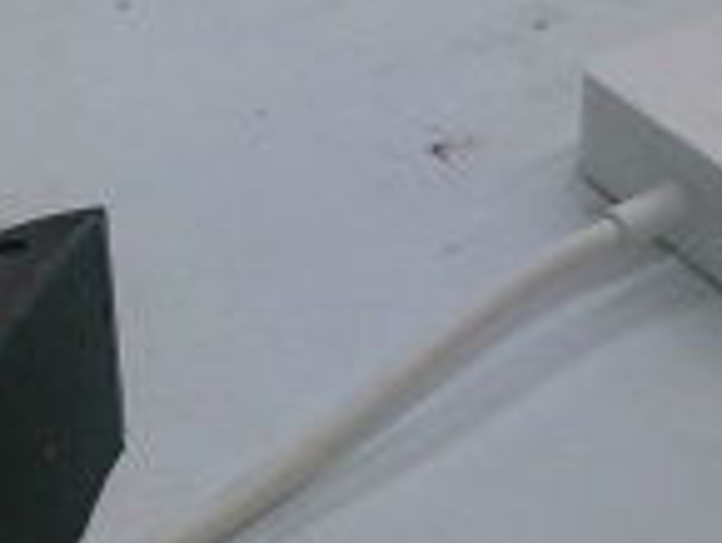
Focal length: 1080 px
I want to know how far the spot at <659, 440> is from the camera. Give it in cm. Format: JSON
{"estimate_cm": 20.6}
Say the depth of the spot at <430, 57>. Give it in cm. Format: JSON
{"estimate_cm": 33.1}
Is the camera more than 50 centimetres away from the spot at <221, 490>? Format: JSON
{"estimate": false}
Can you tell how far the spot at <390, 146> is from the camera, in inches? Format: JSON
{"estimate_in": 11.6}
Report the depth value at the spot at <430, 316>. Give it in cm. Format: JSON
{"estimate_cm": 24.0}
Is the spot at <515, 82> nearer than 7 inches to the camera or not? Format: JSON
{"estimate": false}
